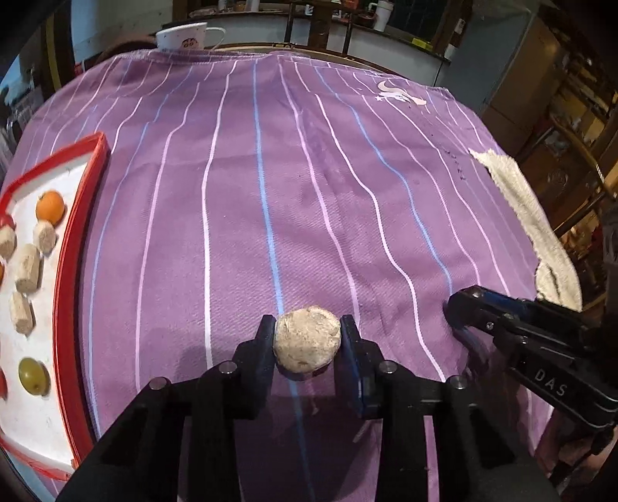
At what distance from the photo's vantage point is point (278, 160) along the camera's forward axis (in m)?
0.192

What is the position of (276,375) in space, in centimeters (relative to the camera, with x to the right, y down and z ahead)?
(-1.6, 6.0, 11.3)

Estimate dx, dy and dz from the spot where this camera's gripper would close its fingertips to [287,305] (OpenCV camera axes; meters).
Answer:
(-0.011, -0.009, 0.003)

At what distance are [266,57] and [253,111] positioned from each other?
242 mm

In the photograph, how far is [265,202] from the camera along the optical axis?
6.57 inches

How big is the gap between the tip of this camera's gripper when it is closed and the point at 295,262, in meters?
0.038

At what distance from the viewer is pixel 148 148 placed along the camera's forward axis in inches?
6.85

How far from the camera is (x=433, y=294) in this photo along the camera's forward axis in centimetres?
15.2

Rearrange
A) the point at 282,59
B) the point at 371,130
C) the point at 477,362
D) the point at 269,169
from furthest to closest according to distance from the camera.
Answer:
the point at 282,59 → the point at 371,130 → the point at 269,169 → the point at 477,362

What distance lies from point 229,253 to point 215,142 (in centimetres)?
12.0

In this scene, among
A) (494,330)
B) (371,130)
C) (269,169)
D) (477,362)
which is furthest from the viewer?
(371,130)

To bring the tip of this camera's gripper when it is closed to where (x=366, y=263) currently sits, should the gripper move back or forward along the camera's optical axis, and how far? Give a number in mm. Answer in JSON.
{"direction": "forward", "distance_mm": 25}

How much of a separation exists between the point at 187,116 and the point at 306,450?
31.9 cm

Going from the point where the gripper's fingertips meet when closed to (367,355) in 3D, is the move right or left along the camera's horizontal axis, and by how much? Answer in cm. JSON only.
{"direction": "right", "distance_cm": 2.3}

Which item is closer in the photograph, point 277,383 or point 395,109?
point 277,383

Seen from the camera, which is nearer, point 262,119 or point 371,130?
point 262,119

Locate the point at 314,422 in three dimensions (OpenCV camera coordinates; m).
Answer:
(0.003, 0.085, 0.103)

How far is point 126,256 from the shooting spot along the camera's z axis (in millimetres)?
126

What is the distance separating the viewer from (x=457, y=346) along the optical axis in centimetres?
13.5

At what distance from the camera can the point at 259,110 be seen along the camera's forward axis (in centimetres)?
22.9

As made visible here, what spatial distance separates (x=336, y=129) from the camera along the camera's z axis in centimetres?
23.3

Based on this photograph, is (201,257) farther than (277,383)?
Yes

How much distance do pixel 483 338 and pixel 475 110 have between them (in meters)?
1.528

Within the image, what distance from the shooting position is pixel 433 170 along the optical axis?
230 mm

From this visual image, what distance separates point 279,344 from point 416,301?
0.321 feet

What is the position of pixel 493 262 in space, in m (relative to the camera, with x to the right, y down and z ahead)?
(0.186, 0.002, 0.186)

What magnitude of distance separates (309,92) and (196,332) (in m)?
0.315
